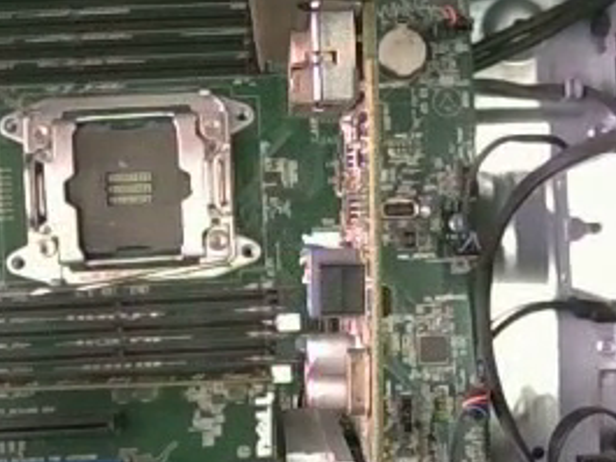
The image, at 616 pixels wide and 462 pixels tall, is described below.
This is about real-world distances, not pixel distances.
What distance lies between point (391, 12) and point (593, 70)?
3.76 inches

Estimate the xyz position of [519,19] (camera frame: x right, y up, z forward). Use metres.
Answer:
(0.091, 0.091, 0.405)

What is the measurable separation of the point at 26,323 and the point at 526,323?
210 millimetres

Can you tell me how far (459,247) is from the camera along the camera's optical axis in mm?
378

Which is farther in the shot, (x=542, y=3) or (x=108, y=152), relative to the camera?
(x=542, y=3)

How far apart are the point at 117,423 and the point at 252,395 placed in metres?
0.056

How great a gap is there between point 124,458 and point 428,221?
15.9 cm

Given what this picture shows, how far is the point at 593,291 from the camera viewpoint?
0.304m

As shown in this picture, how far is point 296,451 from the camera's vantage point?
0.139 m

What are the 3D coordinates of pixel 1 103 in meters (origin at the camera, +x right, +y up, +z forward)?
(-0.125, 0.052, 0.374)

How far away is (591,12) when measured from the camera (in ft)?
1.318

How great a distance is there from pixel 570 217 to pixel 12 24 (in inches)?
9.12

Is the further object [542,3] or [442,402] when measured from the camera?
[542,3]

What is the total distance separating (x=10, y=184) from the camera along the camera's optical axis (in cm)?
37.2

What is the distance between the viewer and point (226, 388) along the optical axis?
373 mm

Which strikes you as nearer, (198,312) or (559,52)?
(198,312)

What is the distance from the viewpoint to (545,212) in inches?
15.61

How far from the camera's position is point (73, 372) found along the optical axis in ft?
1.207

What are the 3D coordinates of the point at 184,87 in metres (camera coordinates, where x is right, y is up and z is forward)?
(-0.050, 0.059, 0.378)

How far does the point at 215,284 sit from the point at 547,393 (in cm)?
15.2

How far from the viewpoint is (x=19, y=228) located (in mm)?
371
